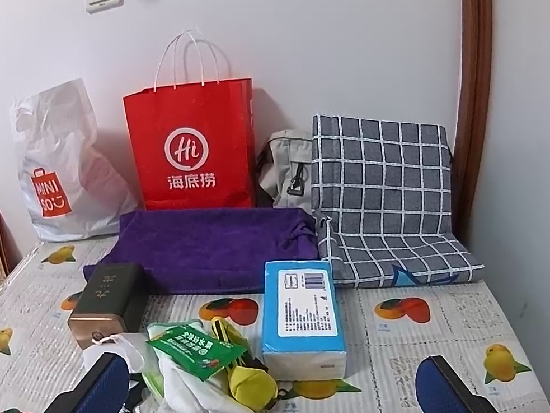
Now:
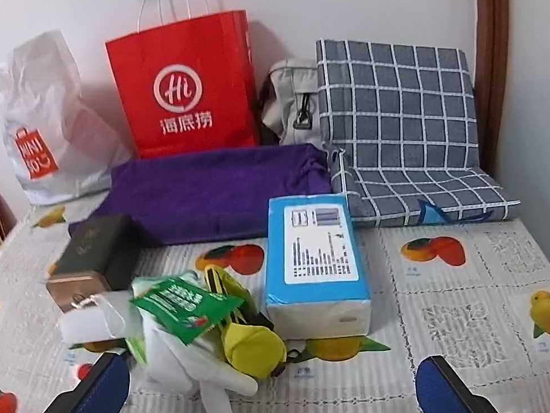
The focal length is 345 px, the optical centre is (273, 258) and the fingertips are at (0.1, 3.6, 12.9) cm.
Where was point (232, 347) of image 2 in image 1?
[236, 384]
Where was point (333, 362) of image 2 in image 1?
[314, 400]
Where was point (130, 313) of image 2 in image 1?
[147, 352]
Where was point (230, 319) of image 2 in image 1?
[236, 363]
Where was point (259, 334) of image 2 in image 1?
[257, 375]
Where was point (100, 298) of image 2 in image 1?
[120, 338]
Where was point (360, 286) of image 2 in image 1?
[338, 340]
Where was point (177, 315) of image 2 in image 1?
[193, 358]
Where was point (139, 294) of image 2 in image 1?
[154, 337]
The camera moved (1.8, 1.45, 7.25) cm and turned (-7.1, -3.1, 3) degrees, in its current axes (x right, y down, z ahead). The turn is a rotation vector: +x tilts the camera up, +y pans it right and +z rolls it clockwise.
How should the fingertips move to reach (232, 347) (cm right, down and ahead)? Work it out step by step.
Match in image 1: (236, 384)
Lens distortion: small
With the camera's turn undone = (236, 384) rotated by (7.1, 3.1, -3) degrees = (261, 338)
Disparity in x = 261 - 232 = 29 px
Pixels from centre = 261 - 273 = -12 px
Depth = (focal length * move right - pixels from centre * move ahead) / disparity = (345 * 1.8 - (-12) * 7.25) / 29 = (621 - (-87)) / 29 = 708 / 29 = 24.4 cm
Right of the camera = (x - centre x) * depth / focal length = (232 - 273) * 24.4 / 345 = -2.9 cm
Down from the camera = (y - centre y) * depth / focal length = (347 - 258) * 24.4 / 345 = 6.3 cm
Offset = (right, down, depth) - fingertips = (-2.9, 6.3, 24.4) - (0.1, 3.6, 12.9) = (-3.0, 2.7, 11.5) cm
Is that point where the fingertips would close? no
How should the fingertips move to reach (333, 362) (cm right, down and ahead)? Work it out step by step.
Match in image 1: (314, 400)
Lens distortion: too large to triangulate
Estimated depth ~ 29.3 cm
Right of the camera ~ 5.3 cm
Down from the camera ~ 9.2 cm
Offset = (right, down, depth) - fingertips = (5.3, 9.2, 29.3) - (0.1, 3.6, 12.9) = (5.2, 5.6, 16.4) cm
Is that point where the fingertips would close? no
